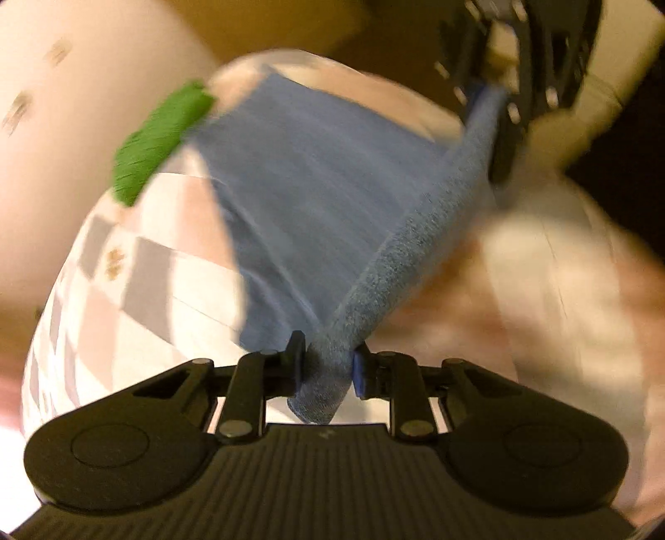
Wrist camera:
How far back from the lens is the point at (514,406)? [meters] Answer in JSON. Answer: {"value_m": 0.060}
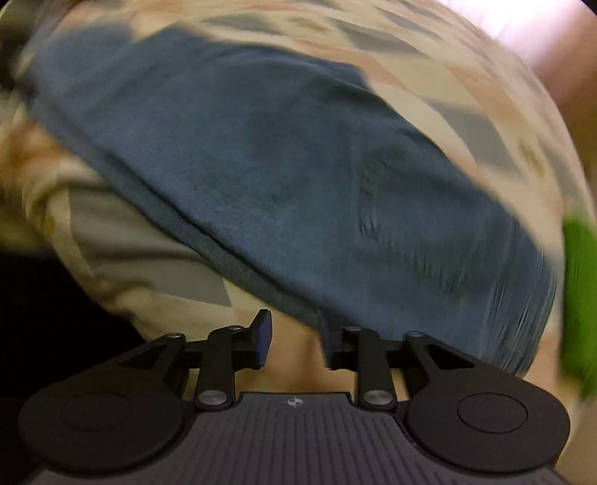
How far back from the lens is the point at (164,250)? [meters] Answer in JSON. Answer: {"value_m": 0.196}
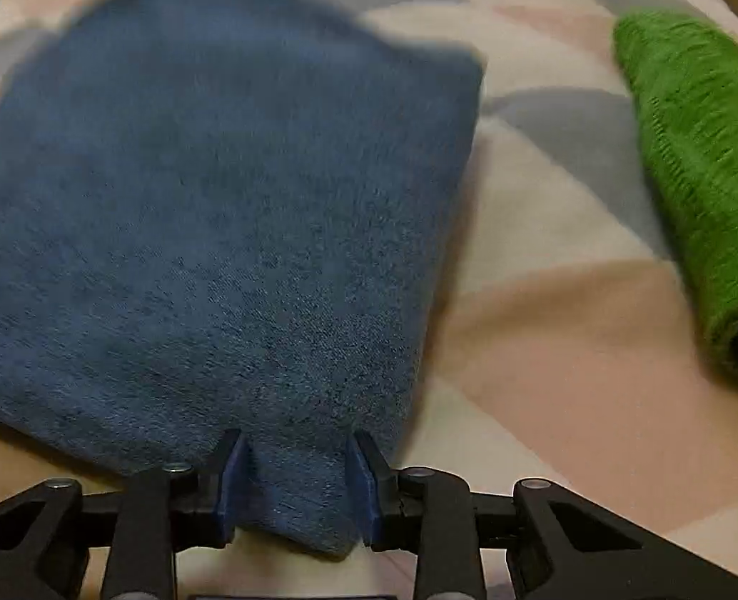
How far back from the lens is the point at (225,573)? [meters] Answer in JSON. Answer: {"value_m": 0.132}
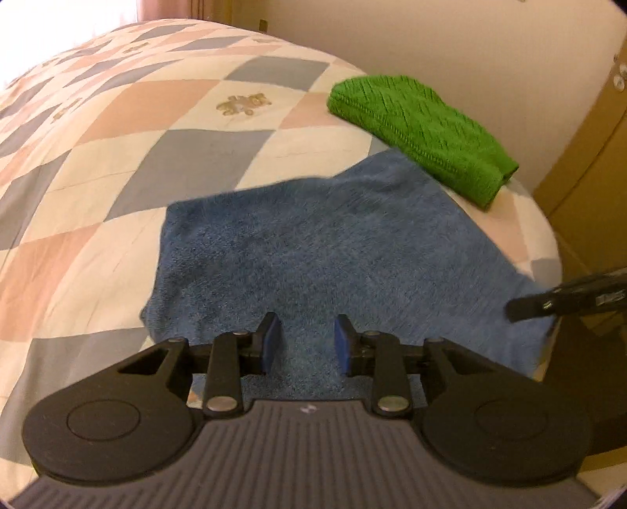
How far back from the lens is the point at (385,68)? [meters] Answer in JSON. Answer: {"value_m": 1.172}
